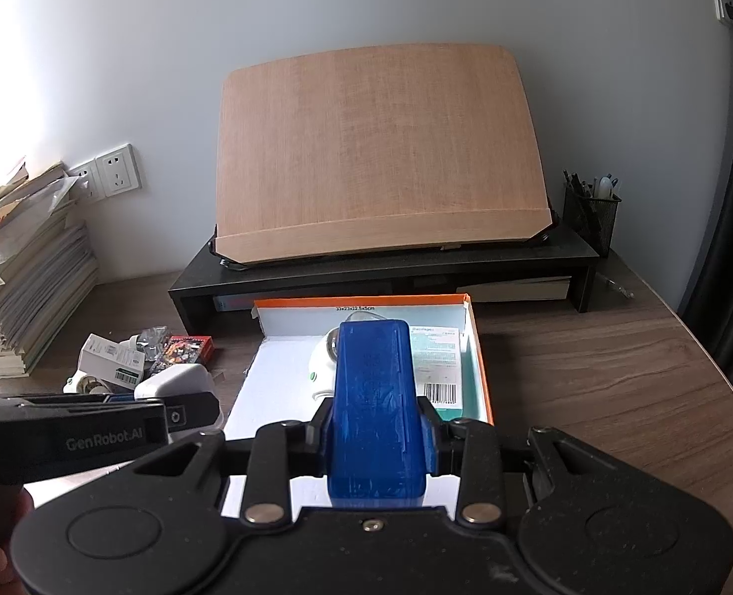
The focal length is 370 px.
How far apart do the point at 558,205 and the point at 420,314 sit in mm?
346

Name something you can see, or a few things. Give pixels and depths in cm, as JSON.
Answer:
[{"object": "blue case", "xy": [374, 406], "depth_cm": 11.9}, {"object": "pen holder", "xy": [592, 212], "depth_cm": 45.8}, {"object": "white plug", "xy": [321, 367], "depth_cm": 29.2}]

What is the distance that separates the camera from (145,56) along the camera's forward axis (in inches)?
16.38

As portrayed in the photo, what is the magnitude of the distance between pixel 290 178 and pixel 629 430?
42.9 centimetres

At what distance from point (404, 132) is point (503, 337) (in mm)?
251

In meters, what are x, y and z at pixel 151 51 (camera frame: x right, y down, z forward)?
(-0.335, -0.389, 0.413)

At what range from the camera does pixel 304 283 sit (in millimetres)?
374

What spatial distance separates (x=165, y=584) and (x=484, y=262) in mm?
364

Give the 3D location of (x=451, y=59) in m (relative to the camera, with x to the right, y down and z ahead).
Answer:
(0.104, -0.300, 0.390)

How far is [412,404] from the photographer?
0.119 meters

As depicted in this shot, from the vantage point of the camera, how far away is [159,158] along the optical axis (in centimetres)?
50.8

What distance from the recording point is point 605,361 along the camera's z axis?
1.046ft

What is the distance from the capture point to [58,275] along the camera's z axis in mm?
489

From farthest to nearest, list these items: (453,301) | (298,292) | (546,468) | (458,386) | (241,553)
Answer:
(298,292) → (453,301) → (458,386) → (546,468) → (241,553)

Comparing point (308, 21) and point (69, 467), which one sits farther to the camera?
point (308, 21)

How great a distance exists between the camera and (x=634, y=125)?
1.467 ft

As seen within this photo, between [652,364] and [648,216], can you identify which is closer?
[652,364]

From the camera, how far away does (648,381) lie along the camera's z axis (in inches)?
11.28
